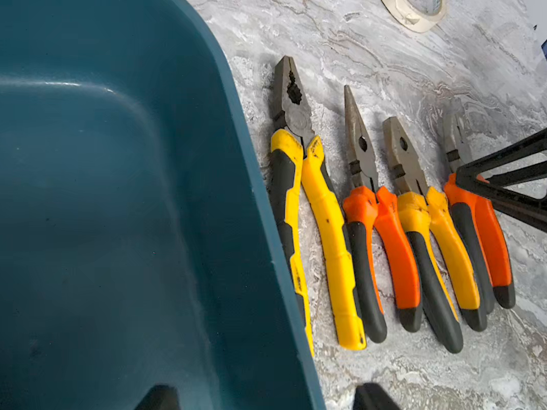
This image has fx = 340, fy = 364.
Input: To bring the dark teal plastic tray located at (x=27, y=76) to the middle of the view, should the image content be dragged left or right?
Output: Right
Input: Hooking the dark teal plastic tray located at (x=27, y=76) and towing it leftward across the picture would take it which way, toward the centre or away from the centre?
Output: Away from the centre
